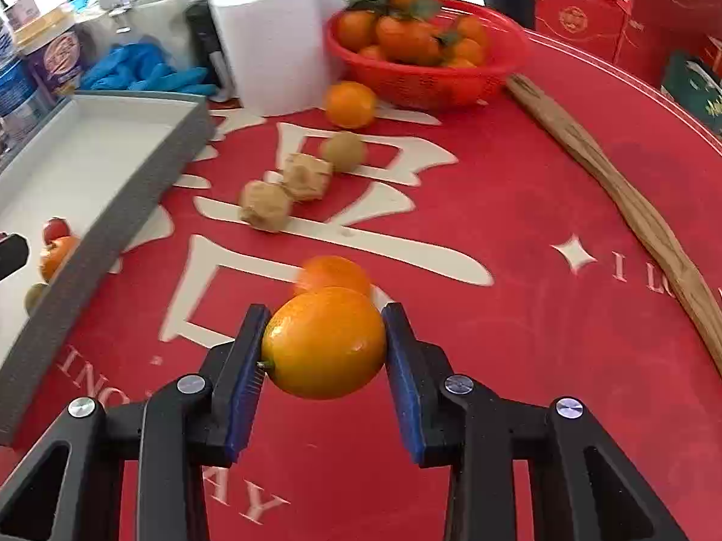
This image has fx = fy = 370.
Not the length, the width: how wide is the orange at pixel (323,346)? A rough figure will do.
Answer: 3 cm
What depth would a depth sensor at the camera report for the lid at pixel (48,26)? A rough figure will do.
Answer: Around 27 cm.
